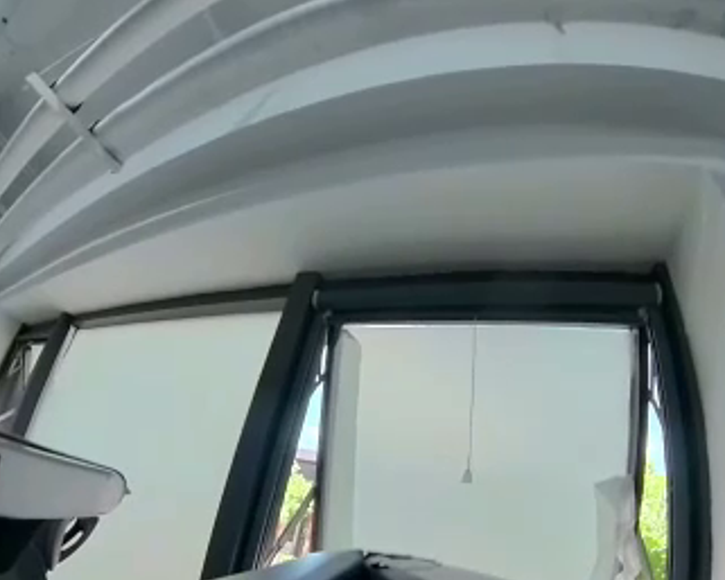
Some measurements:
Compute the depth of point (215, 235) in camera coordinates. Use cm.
around 93.2 centimetres
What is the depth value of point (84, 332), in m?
around 1.559 metres
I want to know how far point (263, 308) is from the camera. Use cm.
around 106.6 centimetres
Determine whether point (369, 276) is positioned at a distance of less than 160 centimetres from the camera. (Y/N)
Y
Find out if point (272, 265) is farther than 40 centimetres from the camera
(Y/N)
Y
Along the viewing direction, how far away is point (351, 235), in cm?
around 85.2 centimetres
